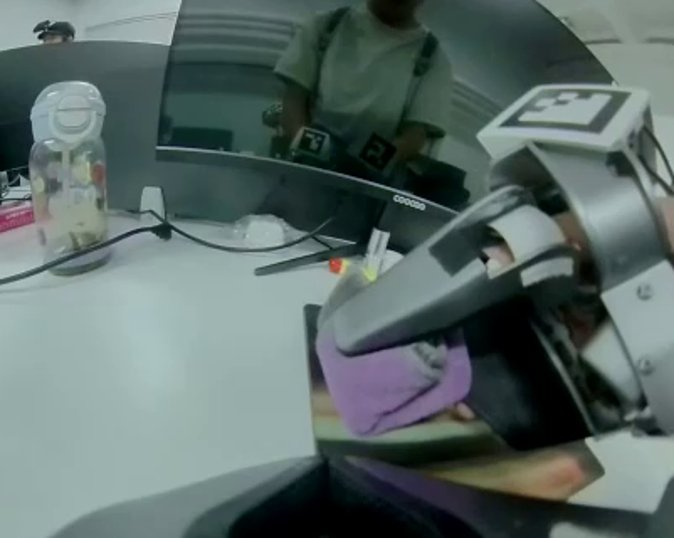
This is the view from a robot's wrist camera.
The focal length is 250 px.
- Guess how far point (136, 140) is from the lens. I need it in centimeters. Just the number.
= 33.3
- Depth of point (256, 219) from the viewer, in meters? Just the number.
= 0.345
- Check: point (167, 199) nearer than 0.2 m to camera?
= No.
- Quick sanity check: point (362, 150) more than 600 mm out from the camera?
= No.
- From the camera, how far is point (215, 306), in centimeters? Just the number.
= 19.9
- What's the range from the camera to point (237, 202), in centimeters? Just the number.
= 41.1
